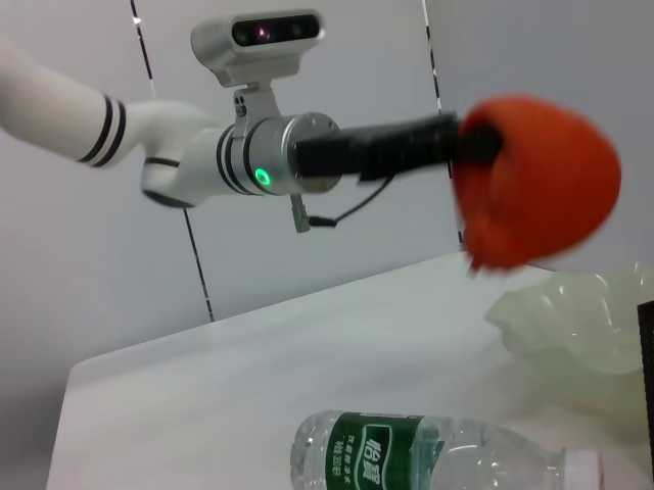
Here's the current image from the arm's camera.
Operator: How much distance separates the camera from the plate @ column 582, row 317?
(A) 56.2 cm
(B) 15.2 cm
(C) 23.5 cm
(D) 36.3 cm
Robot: (A)
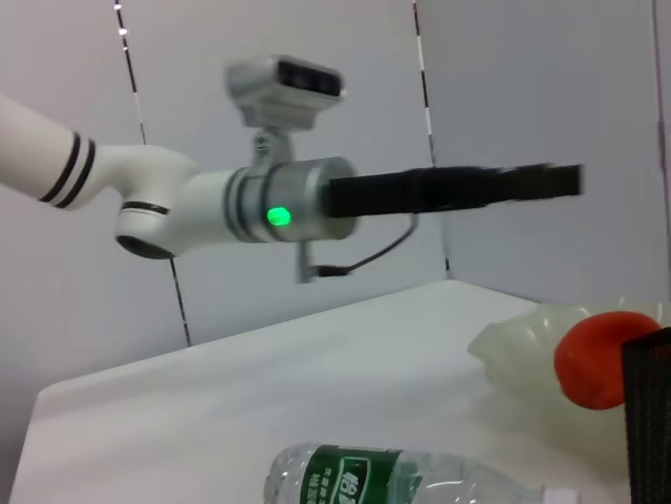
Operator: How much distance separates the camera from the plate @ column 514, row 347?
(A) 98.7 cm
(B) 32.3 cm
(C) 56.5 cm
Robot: (C)
